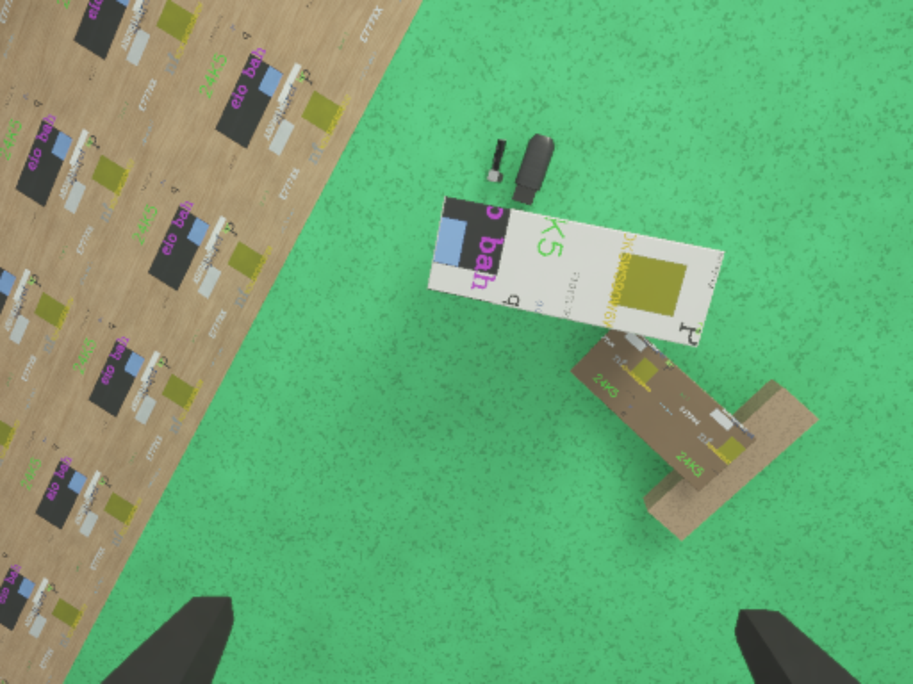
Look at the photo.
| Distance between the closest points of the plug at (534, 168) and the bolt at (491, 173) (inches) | 0.4 |
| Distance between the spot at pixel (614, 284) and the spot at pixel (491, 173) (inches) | 6.0 |
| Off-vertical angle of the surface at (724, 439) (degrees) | 79 |
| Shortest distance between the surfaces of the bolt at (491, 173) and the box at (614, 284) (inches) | 0.7 |
